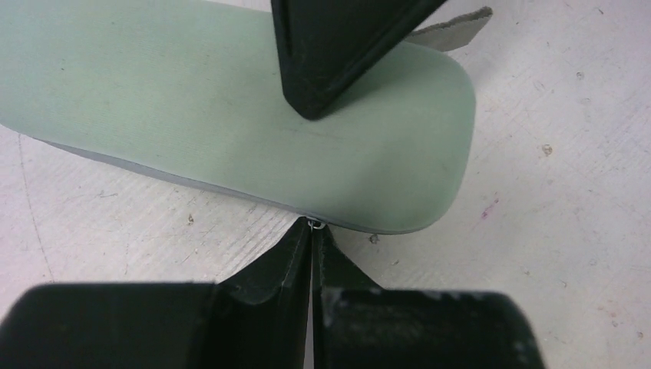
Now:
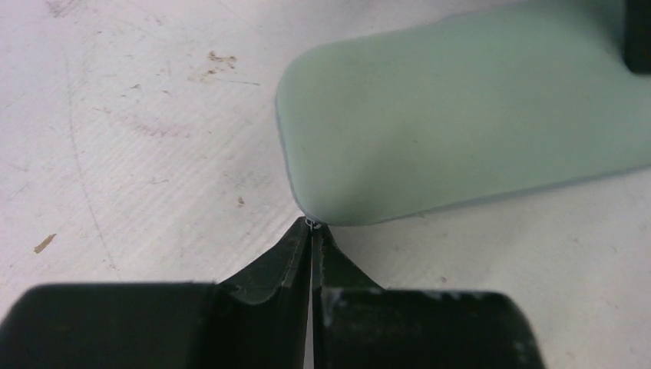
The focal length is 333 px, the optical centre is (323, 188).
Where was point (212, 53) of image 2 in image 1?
hidden
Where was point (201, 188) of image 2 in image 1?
[151, 204]
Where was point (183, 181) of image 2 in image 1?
[132, 195]
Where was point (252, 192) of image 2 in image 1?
[203, 210]
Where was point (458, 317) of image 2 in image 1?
on the gripper
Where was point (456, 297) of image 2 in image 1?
on the gripper
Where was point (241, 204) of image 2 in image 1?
[191, 221]
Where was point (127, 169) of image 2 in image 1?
[76, 181]
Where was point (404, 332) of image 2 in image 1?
on the gripper
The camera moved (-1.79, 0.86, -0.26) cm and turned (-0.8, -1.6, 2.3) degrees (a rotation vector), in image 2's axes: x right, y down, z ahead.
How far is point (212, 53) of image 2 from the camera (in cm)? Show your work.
In image 1: hidden, so can't triangulate
Estimated depth ~ 17.4 cm
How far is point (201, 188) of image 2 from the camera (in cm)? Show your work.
In image 1: (151, 204)
Lens distortion: small
With the camera's turn undone = (151, 204) rotated by (0.8, 1.6, -2.3) degrees = (163, 206)
Shift in x = 163 - 201 = -38 px
Pixels from centre = 163 - 323 = -160 px
Depth = (focal length * move right - pixels from centre * move ahead) / shift = (333 * (-1.79) - (-160) * (-0.26)) / (-38) = (-596.07 - 41.6) / (-38) = -637.67 / (-38) = 16.8 cm
